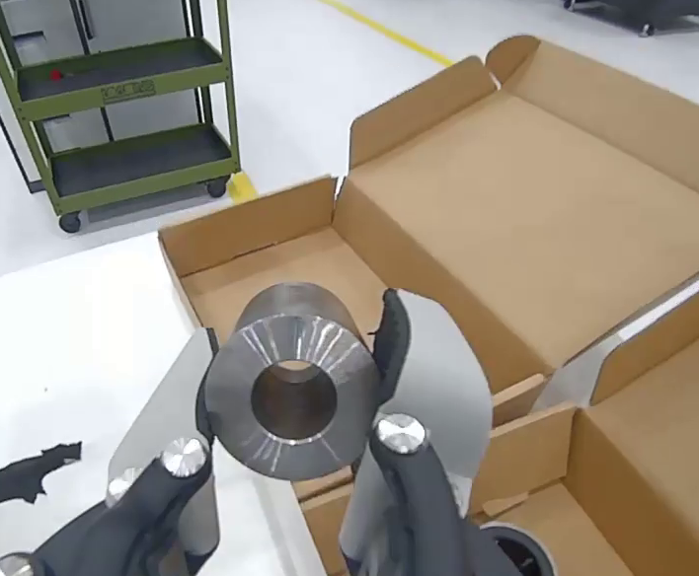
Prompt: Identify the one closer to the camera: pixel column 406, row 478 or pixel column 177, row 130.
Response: Pixel column 406, row 478.

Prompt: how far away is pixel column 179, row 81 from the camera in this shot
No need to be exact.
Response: 1.35 m.

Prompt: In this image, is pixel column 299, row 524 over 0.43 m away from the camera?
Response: Nope.

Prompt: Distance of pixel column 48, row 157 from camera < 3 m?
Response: Yep.

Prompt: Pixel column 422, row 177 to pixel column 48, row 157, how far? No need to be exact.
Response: 1.54 m.

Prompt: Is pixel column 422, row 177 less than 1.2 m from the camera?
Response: Yep.

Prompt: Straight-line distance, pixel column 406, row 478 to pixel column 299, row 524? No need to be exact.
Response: 0.19 m.

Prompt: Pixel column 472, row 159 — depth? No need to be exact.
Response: 0.51 m.

